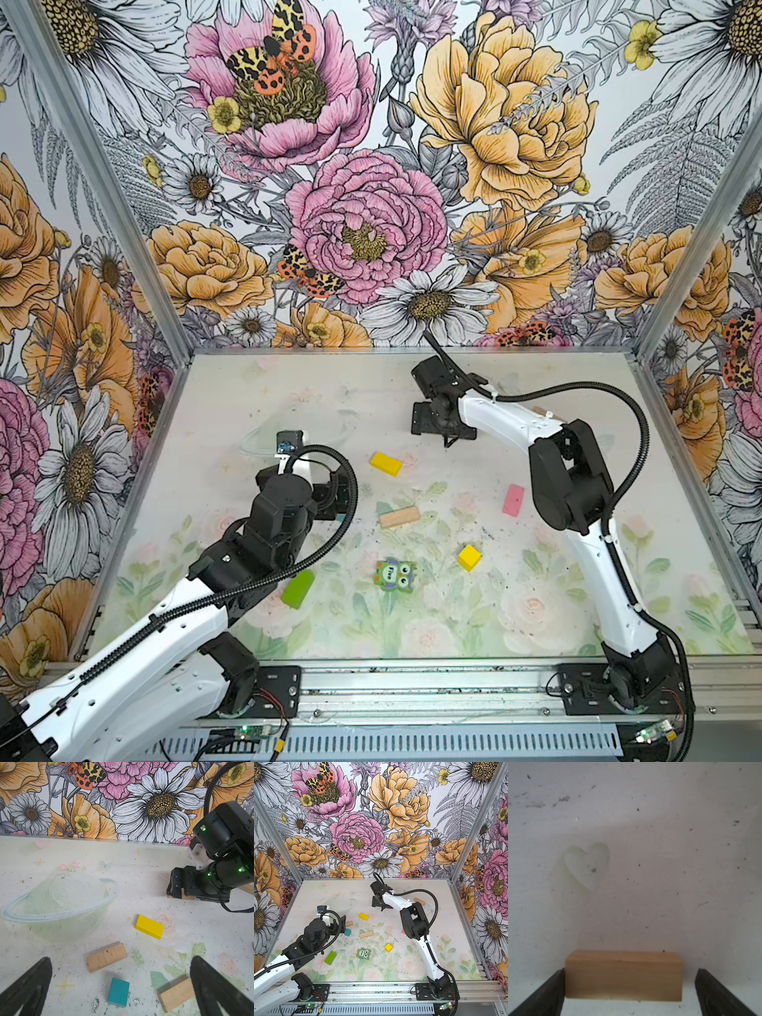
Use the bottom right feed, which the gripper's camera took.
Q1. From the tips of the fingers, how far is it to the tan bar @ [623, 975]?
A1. ~6 mm

